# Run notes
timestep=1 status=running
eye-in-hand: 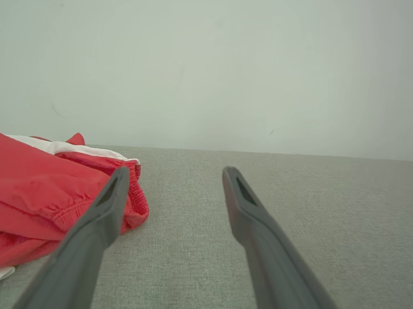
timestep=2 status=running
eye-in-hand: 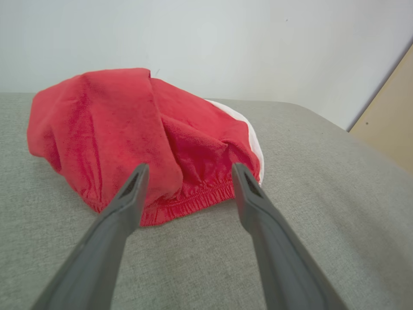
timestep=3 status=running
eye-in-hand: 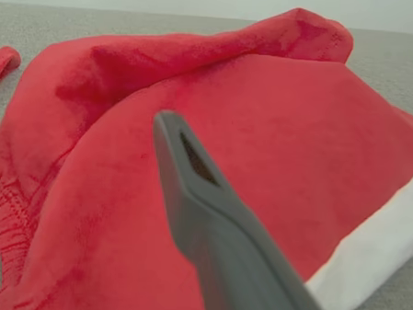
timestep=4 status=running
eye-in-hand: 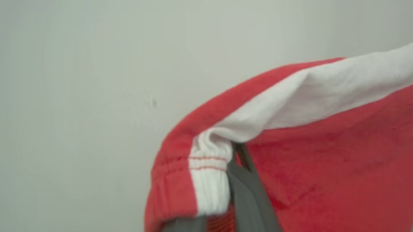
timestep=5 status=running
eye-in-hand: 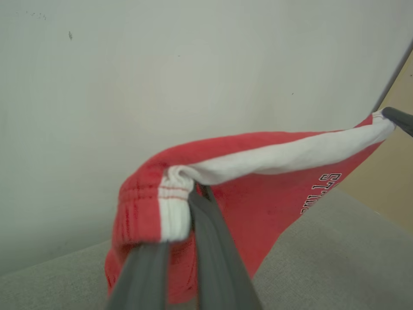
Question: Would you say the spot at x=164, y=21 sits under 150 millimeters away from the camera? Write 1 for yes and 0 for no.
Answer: 0

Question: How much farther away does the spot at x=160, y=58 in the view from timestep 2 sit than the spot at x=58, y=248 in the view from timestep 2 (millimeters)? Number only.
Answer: 371

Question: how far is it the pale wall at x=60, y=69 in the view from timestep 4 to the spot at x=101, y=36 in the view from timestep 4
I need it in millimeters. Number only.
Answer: 62

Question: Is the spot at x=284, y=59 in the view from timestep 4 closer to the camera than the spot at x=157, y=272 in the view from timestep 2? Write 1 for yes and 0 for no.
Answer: 0

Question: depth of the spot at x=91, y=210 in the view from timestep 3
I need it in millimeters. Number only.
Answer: 163

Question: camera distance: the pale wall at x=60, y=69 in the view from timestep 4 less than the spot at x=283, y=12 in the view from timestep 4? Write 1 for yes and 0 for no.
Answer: 1

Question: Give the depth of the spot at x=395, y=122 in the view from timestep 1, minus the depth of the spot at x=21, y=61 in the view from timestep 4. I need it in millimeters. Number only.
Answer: 441

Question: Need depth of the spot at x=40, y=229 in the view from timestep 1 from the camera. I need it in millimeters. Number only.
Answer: 183

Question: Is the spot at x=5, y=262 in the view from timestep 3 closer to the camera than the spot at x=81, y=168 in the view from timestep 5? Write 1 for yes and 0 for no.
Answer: 1

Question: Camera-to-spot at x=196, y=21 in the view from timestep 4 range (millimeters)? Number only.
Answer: 333

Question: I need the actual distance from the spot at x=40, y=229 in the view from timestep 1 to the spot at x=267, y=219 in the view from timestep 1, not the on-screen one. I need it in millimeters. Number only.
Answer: 195

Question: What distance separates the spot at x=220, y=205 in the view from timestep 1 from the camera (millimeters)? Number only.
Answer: 294

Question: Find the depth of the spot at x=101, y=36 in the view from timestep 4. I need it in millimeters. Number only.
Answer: 283

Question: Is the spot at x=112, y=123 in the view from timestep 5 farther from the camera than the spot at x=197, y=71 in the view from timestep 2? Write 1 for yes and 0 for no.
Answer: 0

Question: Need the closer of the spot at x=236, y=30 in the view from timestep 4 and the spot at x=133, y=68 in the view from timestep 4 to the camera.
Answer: spot at x=133, y=68 in the view from timestep 4

